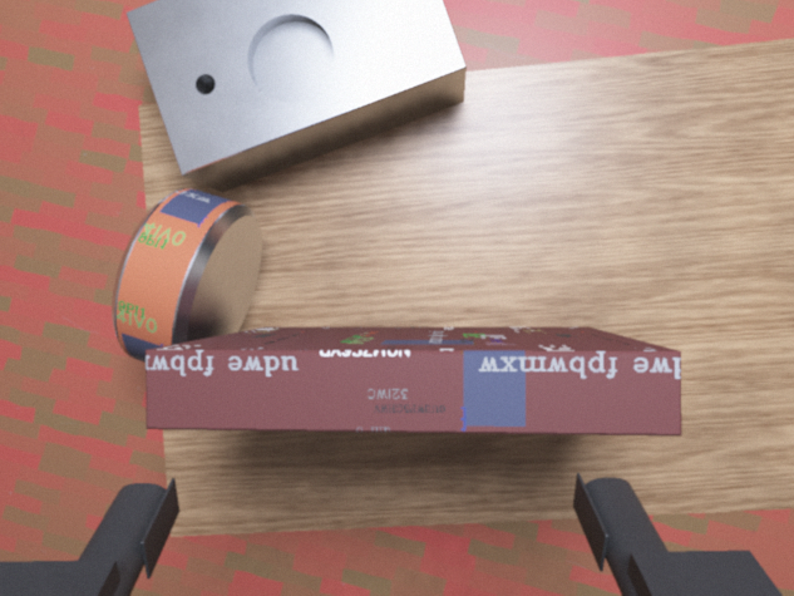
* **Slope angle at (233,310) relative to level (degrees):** 90
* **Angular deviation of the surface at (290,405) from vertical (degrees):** 90
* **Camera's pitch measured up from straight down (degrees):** 5
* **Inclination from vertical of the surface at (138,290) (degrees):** 82
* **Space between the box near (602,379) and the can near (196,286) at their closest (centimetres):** 1
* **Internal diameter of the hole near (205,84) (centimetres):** 1
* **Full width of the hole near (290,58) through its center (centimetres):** 4
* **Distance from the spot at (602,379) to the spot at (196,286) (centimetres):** 16
